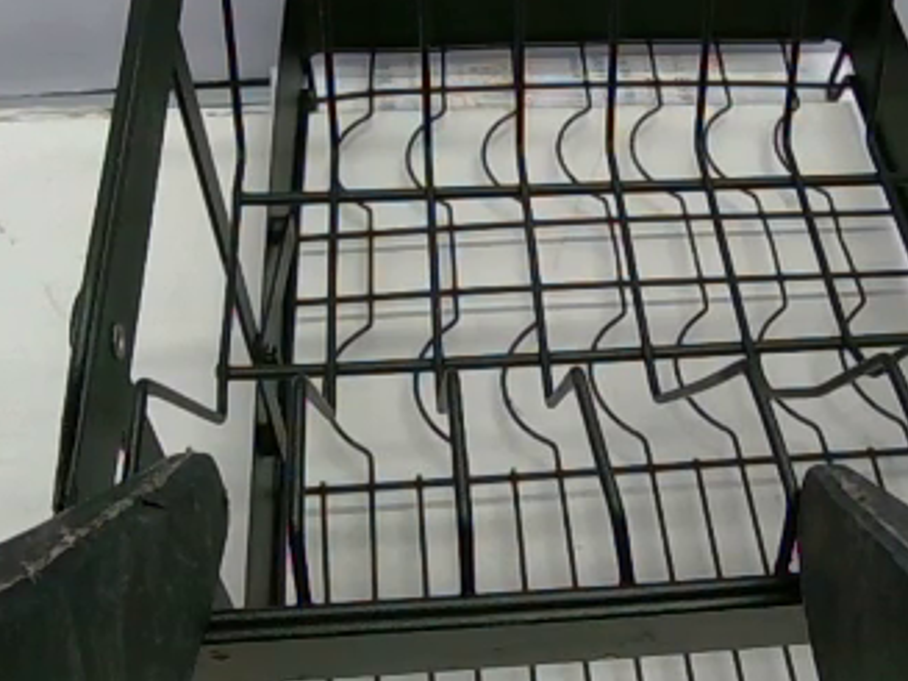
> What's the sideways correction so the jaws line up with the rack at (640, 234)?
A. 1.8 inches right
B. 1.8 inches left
A. 1.8 inches right
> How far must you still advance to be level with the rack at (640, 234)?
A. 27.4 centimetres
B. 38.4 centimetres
A. 27.4 centimetres
